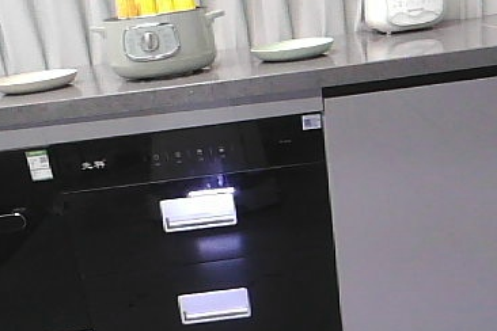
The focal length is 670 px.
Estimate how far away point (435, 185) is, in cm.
148.7
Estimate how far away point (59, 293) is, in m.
1.596
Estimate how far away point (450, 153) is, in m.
1.490
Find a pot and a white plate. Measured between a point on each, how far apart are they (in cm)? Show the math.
Pot: at (167, 42), depth ≈ 144.8 cm
White plate: at (34, 82), depth ≈ 151.3 cm
Gap in the image plane ≈ 31.5 cm
Depth gap = 151.3 − 144.8 = 6.5 cm
Distance = √(gap in the image plane² + depth gap²) = √(31.5² + 6.5²) = 32.2 cm
